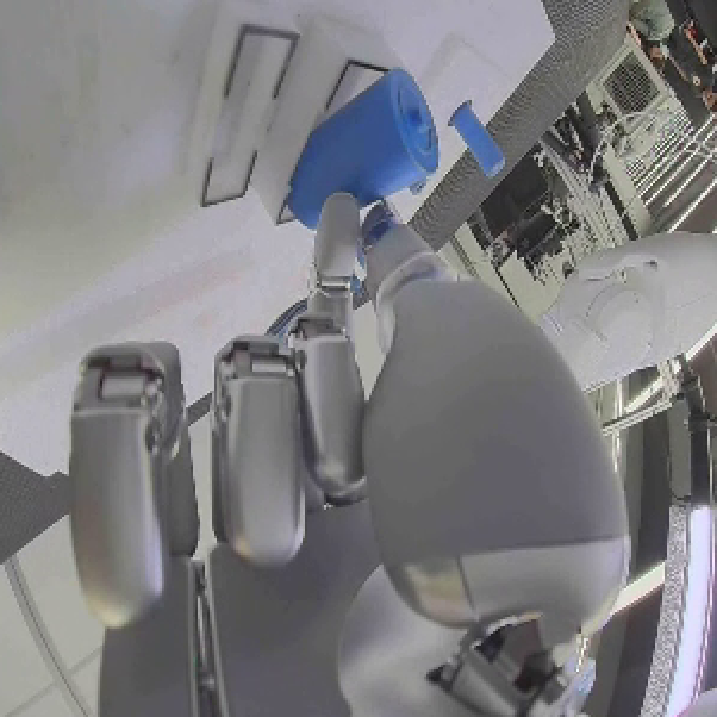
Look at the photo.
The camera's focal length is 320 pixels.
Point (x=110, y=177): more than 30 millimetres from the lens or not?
Yes
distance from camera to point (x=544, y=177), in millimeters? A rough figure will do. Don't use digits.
One thousand three hundred eighty millimetres
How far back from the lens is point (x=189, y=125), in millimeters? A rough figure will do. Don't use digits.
Eighty-six millimetres
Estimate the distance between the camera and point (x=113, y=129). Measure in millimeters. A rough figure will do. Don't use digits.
Sixty-eight millimetres
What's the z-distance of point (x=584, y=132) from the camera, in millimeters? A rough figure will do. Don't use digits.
Five hundred twenty-four millimetres
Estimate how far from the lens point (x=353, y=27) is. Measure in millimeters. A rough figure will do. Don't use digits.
Ninety-four millimetres
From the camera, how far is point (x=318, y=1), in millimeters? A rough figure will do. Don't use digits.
Seventy-seven millimetres
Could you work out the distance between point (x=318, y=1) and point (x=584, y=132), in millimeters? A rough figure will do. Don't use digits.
Seven hundred forty-five millimetres
